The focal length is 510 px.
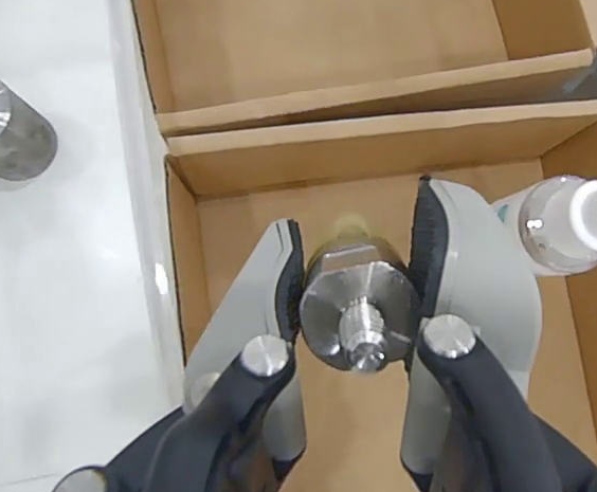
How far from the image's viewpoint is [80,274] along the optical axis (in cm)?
27.4

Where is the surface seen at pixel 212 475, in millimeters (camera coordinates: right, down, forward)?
(-12, 32, 73)

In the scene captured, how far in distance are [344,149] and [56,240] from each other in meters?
0.155

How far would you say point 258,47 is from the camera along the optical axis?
11.28 inches

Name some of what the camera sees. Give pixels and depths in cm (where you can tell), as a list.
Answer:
- small steel fitting (358, 313)
- white spray bottle (577, 222): 16.5 cm

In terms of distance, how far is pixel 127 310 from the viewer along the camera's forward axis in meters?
0.274

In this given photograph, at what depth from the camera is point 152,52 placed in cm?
24.4

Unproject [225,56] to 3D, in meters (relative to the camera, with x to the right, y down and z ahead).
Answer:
(-0.042, -0.105, 0.285)

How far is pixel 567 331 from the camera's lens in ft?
0.905

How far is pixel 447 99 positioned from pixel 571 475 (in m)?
0.191

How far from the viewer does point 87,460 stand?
265 millimetres

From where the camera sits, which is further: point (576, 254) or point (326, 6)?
point (326, 6)

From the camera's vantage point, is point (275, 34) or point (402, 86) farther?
point (275, 34)

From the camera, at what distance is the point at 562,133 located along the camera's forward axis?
0.803 ft

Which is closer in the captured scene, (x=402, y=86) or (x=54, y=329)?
(x=402, y=86)

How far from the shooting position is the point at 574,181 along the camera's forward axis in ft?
0.573

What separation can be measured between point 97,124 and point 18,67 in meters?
0.052

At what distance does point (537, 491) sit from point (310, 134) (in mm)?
173
